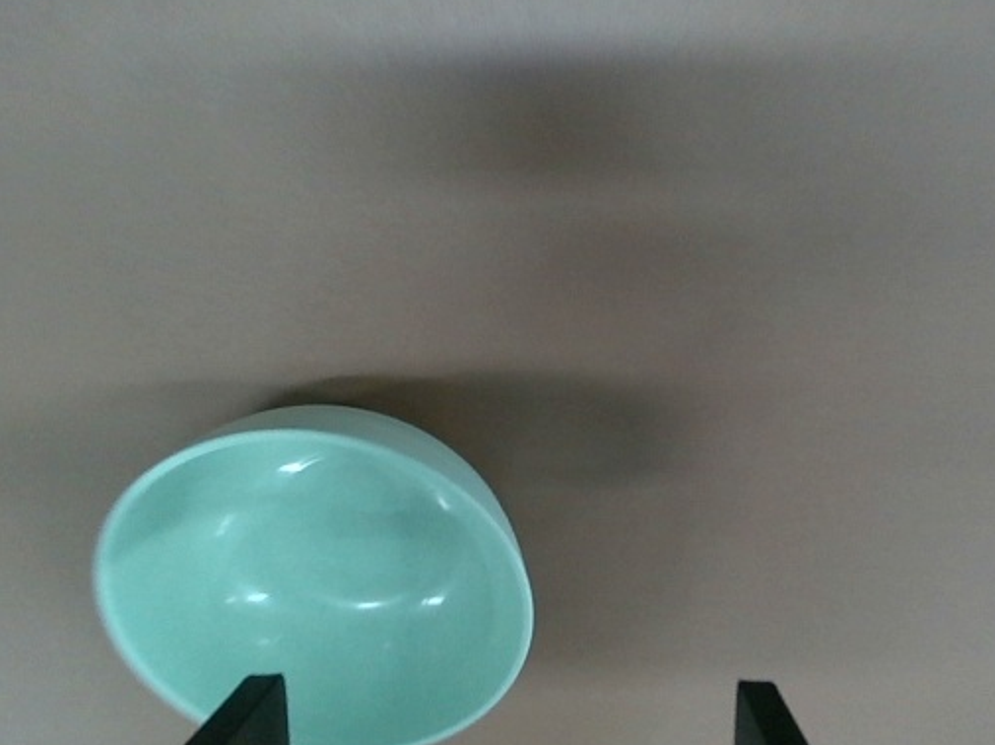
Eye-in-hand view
Operator: Give the horizontal offset in the image from the fingertips to the green bowl @ [320, 544]. Roughly is fine.
Robot: Left by 8 cm.
Operator: Measured only along the gripper's pointing direction, how far away from the fingertips is the green bowl @ [320, 544]? Roughly is fine.
Robot: 13 cm.
